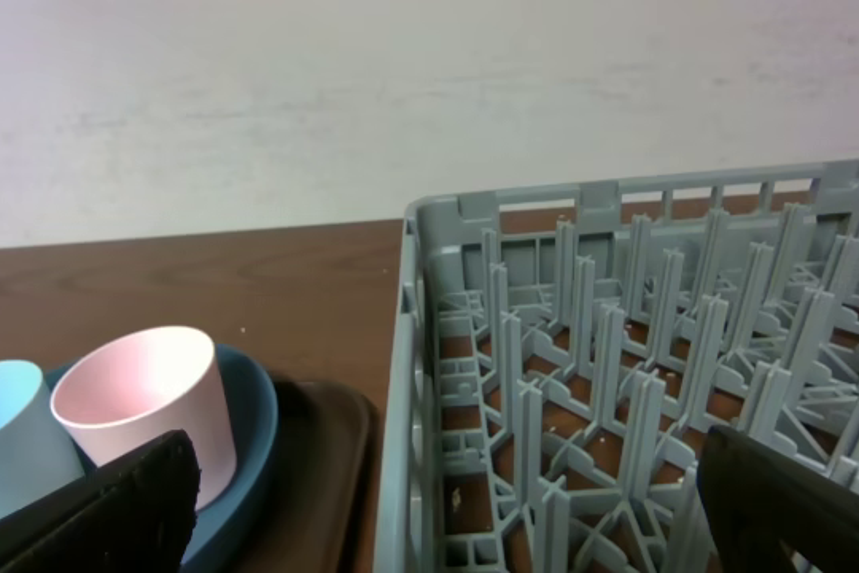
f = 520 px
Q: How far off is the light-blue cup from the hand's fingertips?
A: 0.241 m.
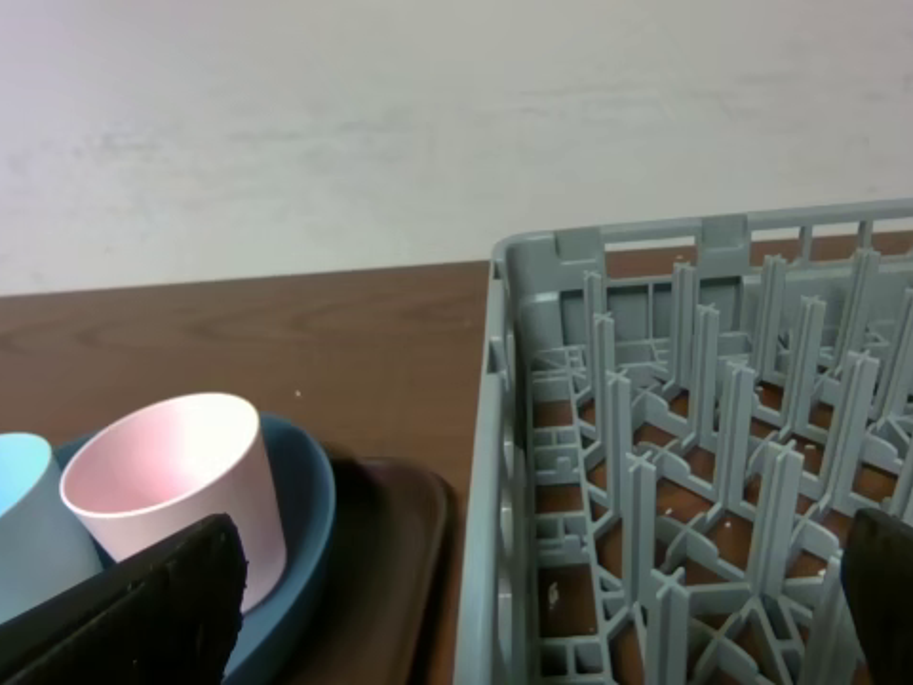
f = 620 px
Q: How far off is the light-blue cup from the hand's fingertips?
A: 0.240 m.
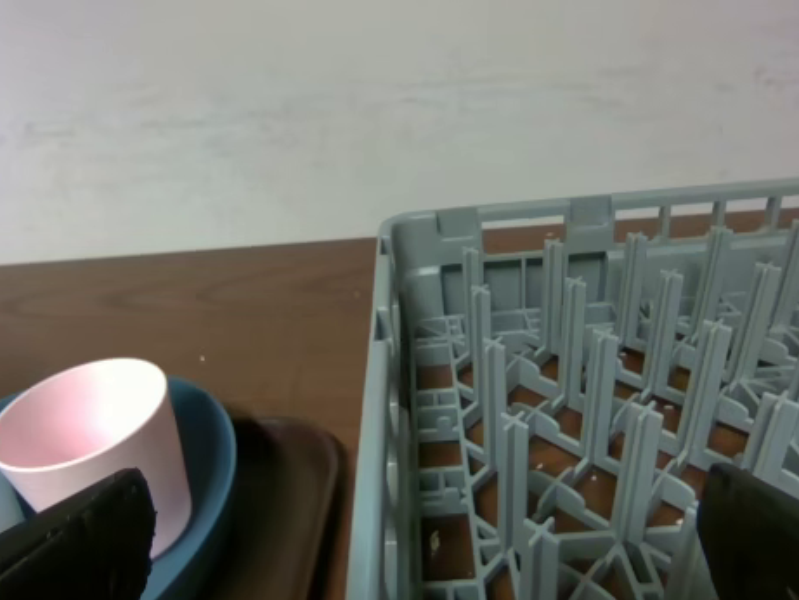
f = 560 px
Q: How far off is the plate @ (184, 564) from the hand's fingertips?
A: 0.179 m.
